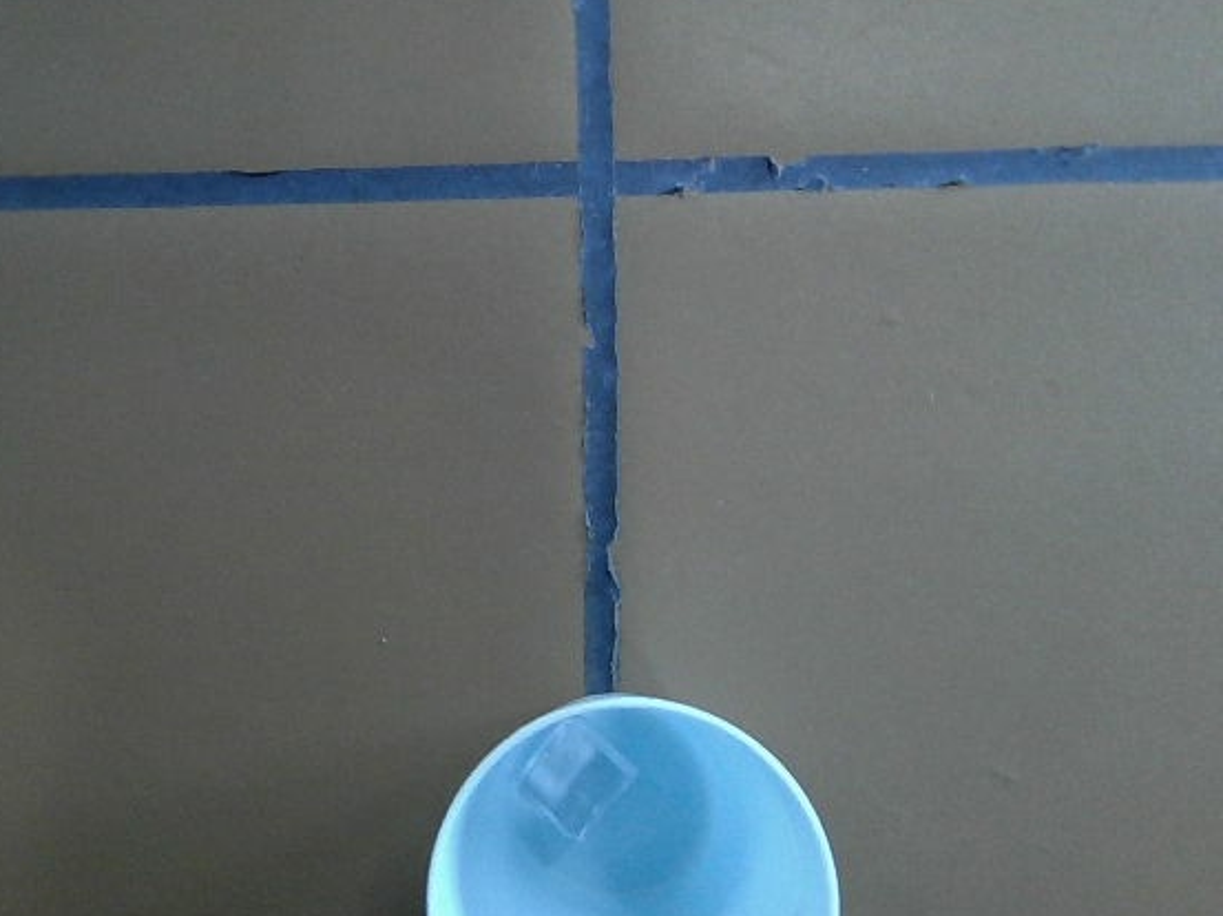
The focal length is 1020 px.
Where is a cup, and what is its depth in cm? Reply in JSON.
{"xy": [631, 877], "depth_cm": 26.7}
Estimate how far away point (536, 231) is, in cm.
28.3
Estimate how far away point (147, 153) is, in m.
0.289
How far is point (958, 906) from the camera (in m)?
0.270
